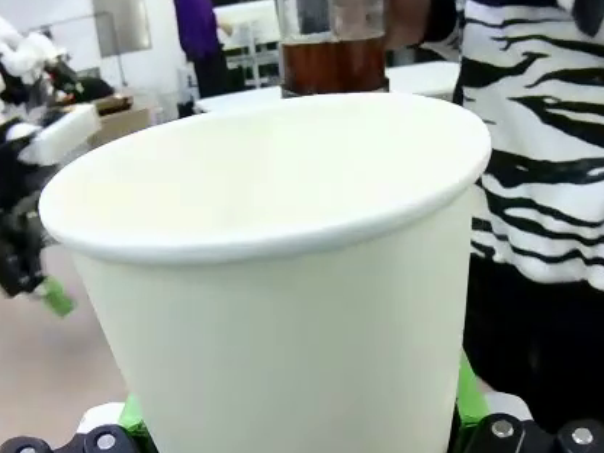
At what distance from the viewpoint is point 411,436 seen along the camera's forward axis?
3.29 inches

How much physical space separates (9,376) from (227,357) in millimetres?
558

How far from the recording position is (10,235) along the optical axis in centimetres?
41.8

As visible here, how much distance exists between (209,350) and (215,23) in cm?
472.4

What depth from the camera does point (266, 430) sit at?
0.074m

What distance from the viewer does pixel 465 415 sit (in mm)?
103

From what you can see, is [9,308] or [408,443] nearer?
[408,443]

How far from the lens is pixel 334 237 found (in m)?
0.060

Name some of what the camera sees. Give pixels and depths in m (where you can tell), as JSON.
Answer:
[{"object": "empty cup", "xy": [288, 292], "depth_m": 0.062}, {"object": "jug", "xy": [331, 2]}]

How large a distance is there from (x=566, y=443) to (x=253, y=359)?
64mm

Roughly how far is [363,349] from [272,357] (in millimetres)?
12

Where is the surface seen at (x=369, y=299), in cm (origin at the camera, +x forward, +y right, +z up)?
(6.6, 0.9, -0.9)

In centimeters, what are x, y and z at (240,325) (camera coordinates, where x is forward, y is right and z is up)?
(6.4, -0.8, -1.2)

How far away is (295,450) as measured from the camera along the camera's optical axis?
7.6 cm

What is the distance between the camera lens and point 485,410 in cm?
10.3

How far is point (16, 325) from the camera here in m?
0.606

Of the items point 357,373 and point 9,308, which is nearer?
point 357,373
